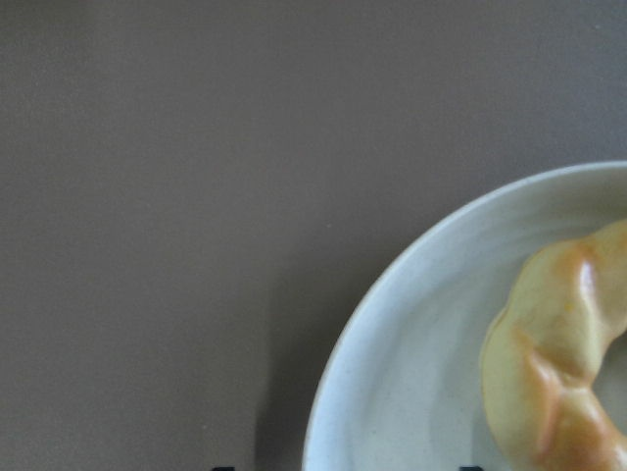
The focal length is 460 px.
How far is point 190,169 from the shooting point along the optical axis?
0.17m

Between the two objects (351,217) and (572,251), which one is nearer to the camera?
(572,251)

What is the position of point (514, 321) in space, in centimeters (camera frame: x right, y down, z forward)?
(6.3, 2.6, 14.3)

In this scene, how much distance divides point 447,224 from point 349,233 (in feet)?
0.12

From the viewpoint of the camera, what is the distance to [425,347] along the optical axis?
0.514 feet

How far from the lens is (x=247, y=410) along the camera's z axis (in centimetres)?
16.0

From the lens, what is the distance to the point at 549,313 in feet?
0.45

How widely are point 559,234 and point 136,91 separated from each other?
0.16 m

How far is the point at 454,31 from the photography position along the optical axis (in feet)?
0.55

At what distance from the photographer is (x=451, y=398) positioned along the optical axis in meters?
0.16

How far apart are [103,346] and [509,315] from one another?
5.46 inches

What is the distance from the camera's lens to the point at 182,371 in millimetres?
161

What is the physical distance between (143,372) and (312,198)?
0.281ft

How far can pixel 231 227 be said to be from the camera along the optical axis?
164 mm

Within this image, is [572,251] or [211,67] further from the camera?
[211,67]

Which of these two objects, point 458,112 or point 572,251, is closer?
point 572,251

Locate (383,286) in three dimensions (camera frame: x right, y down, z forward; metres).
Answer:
(0.022, 0.015, 0.144)

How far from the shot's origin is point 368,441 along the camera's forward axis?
15.3cm

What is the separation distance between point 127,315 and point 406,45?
0.14 m

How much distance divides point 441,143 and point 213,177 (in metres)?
0.08

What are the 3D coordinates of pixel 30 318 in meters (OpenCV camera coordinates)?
(-0.101, 0.029, 0.162)
